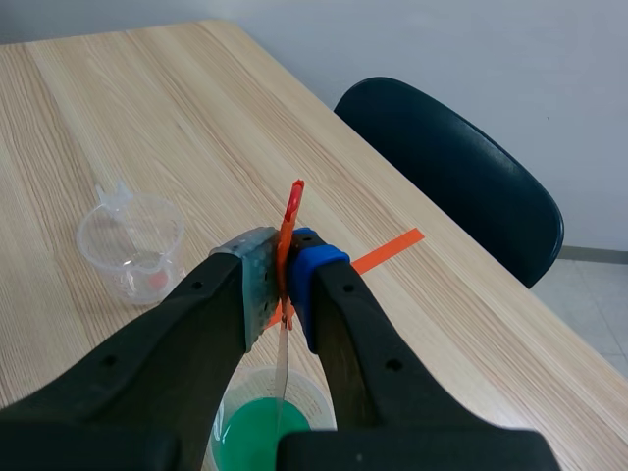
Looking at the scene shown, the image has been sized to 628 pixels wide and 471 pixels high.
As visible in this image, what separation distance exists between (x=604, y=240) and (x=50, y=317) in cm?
175.1

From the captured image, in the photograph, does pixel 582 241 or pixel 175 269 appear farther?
pixel 582 241

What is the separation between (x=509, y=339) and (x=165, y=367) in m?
0.477

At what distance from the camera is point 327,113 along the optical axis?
2.228ft

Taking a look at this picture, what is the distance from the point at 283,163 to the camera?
0.580 metres

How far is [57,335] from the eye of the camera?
37.0 cm

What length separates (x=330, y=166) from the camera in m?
0.594

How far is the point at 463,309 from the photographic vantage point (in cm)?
47.3

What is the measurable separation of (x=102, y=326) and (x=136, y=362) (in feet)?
1.240

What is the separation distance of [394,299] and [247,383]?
21.9 centimetres

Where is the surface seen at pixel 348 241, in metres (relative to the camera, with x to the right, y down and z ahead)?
(0.038, 0.011, 0.508)

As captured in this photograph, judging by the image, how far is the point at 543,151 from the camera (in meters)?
1.122

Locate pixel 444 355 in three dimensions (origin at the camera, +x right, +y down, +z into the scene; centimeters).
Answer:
(14.0, 13.8, 43.0)

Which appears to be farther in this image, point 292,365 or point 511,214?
point 511,214

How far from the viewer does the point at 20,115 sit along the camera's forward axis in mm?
545

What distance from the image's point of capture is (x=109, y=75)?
2.095 ft

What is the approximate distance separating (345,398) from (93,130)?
0.611 meters

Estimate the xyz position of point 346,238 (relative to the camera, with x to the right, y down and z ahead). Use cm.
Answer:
(3.6, 0.8, 51.2)

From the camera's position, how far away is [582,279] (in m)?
1.524

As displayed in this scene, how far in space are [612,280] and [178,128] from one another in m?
1.754

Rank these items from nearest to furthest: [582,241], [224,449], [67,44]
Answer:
[224,449], [67,44], [582,241]

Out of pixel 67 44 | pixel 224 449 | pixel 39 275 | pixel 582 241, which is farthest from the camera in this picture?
pixel 582 241

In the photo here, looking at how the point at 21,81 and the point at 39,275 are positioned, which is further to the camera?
the point at 21,81
